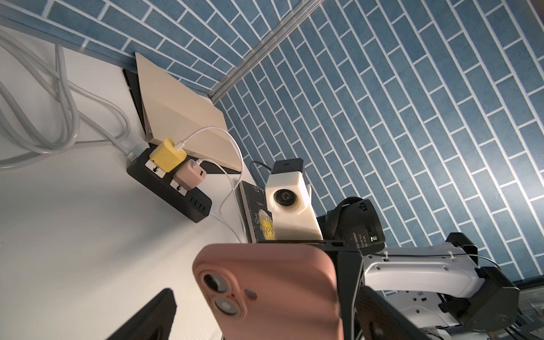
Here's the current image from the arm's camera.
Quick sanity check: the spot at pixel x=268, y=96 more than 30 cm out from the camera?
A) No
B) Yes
B
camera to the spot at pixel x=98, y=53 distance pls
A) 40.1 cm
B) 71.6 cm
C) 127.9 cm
A
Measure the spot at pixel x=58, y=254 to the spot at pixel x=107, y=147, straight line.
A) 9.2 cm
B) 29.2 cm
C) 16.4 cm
C
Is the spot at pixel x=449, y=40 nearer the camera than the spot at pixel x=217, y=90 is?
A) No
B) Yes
B
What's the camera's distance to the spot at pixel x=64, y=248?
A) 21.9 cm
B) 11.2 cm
A
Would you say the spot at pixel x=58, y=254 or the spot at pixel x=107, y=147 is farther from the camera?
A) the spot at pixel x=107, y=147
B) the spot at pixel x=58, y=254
A
